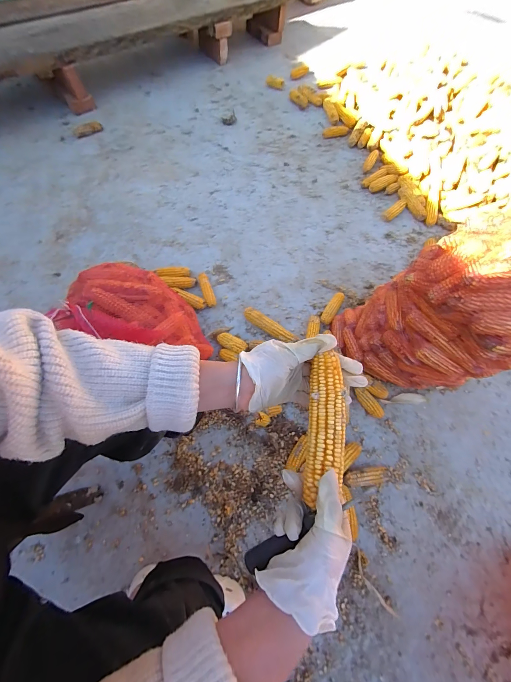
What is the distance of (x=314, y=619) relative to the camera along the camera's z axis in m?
0.241

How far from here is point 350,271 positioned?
114.3 cm

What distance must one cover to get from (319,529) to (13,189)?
1572 millimetres

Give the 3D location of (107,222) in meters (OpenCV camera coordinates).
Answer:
(-0.573, -0.459, 1.101)

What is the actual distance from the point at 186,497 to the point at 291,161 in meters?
1.510

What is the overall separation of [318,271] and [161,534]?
0.996 meters

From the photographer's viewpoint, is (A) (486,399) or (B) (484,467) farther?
(A) (486,399)

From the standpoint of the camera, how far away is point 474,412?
0.980m

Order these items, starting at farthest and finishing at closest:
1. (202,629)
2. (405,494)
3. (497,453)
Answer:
(497,453), (405,494), (202,629)

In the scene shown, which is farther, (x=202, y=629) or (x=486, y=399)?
(x=486, y=399)

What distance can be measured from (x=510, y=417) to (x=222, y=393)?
1.156 meters

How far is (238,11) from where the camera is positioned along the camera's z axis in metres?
1.655

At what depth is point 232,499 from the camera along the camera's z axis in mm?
763

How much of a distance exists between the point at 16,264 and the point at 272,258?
938mm

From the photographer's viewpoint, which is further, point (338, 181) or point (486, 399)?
point (338, 181)

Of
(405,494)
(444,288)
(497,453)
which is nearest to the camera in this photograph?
(444,288)

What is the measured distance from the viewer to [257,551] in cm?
30.5

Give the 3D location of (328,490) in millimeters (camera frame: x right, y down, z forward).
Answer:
(73, 150, 286)

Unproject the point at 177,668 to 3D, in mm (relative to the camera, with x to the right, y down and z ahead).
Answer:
(-64, 269, 233)

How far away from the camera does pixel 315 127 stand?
61.15 inches

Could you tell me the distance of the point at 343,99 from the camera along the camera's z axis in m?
1.631

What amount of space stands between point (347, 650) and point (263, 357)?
2.756 feet

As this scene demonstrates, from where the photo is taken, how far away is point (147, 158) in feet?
4.335
